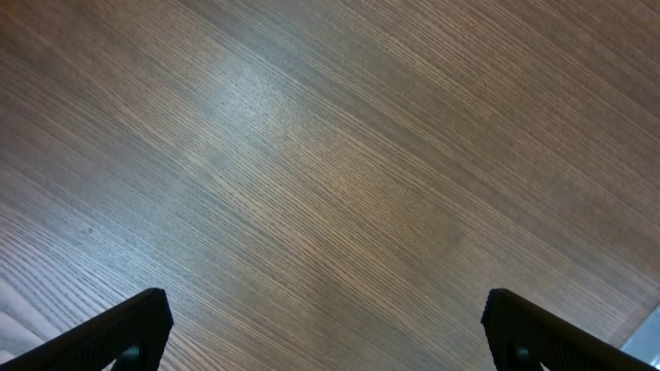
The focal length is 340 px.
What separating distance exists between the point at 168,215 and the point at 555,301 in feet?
1.137

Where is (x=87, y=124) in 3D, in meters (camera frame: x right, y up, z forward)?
(-0.203, 0.052, 0.276)

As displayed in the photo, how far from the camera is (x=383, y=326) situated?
29.4cm

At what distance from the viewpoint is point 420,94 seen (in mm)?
279

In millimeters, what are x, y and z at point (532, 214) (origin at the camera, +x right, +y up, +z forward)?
(175, -25, 289)

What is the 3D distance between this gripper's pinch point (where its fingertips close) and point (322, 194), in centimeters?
19.1

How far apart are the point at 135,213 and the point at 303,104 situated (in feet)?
0.557

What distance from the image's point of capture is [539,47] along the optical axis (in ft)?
0.913

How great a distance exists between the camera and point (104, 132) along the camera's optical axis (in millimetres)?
277

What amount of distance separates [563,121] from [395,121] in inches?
5.69

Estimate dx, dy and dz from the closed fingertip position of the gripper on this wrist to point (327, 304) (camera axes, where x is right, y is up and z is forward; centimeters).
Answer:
(-0.2, -6.9, 19.6)

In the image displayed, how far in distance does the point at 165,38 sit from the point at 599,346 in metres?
0.319

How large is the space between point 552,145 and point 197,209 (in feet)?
1.009

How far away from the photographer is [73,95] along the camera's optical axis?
10.78 inches

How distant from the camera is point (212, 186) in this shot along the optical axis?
11.09 inches

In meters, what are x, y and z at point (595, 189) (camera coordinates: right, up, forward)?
(0.230, -0.002, 0.288)

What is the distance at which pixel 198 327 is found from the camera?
290mm

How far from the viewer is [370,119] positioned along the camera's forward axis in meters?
0.280

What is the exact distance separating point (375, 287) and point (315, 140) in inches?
5.37

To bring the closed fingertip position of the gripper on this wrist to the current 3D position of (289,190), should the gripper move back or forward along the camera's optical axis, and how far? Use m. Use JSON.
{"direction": "forward", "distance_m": 0.188}

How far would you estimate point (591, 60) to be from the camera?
280 millimetres

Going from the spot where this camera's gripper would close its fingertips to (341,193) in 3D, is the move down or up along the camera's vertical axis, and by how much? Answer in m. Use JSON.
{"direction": "up", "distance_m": 0.028}
